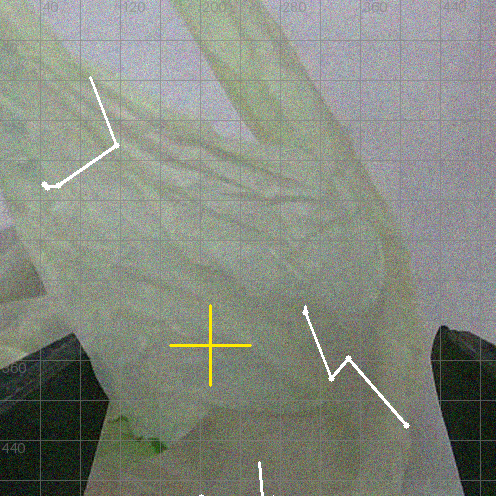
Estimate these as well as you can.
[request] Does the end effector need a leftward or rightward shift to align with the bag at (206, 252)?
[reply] left
